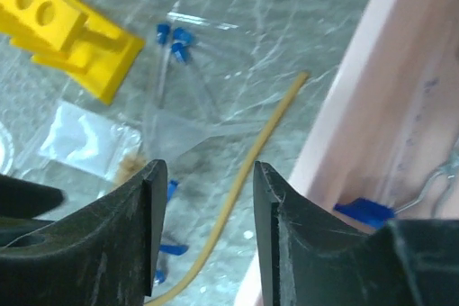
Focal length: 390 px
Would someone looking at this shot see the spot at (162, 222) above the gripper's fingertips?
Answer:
no
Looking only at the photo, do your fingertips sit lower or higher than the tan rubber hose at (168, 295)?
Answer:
higher
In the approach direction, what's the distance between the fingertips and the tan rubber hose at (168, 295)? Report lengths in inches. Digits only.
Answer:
1.2
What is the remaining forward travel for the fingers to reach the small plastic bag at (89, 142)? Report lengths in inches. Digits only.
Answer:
6.3
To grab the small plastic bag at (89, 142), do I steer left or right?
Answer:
left
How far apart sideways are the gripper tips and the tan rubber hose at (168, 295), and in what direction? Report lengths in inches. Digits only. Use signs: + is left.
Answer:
1.9
